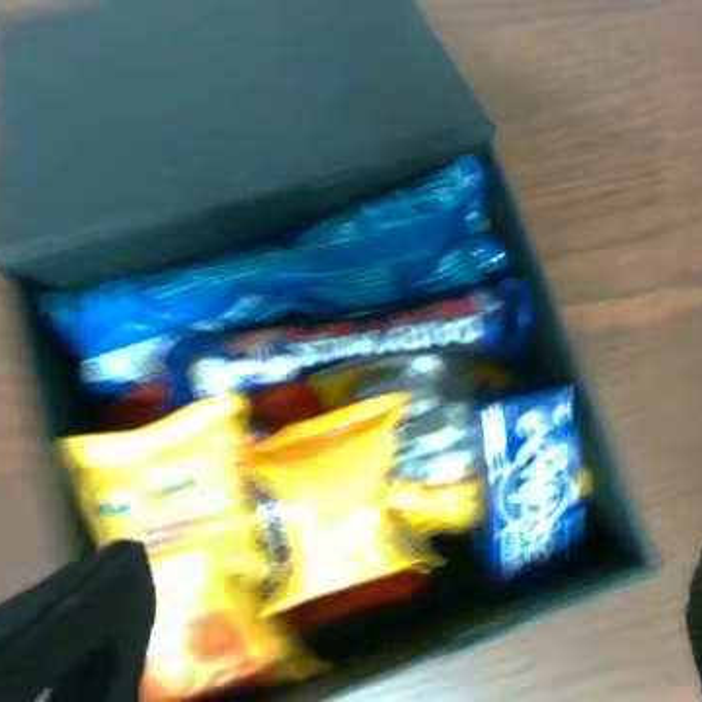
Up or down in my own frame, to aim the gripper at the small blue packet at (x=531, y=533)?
down
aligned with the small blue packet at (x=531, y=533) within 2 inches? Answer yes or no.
no
